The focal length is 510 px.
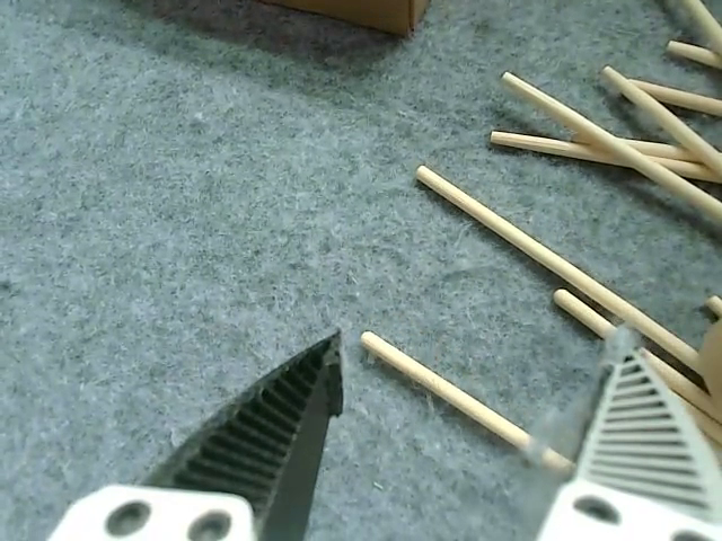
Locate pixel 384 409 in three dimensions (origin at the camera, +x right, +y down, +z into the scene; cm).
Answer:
(0.8, 4.8, 17.6)

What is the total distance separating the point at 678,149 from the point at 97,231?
22.8 centimetres

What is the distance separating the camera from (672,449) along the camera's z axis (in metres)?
0.082

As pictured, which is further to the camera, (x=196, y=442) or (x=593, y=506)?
(x=196, y=442)

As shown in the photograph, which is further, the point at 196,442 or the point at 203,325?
the point at 203,325

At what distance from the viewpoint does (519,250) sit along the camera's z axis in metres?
0.189

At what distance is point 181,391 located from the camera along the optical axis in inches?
7.29

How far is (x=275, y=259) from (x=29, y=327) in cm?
9.9

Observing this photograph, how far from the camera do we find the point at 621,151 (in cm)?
18.7

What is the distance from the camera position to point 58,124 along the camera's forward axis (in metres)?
0.230

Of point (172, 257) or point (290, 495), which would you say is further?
point (172, 257)

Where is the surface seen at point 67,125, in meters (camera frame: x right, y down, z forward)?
(-0.132, -0.065, 0.229)

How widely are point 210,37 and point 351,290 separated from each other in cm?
14.1

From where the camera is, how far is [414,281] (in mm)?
189

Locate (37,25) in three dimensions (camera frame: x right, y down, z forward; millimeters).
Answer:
(-161, -122, 252)

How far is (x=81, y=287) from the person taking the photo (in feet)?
0.664

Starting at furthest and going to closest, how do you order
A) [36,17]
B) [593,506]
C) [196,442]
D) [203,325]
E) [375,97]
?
[36,17] → [375,97] → [203,325] → [196,442] → [593,506]

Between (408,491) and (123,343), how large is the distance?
0.118 meters

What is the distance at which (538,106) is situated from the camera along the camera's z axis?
0.652 ft

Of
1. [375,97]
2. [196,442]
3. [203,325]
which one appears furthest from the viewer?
[375,97]

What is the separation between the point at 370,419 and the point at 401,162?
10.1cm

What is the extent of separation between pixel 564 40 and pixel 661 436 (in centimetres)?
18.6

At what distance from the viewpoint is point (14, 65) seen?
245mm
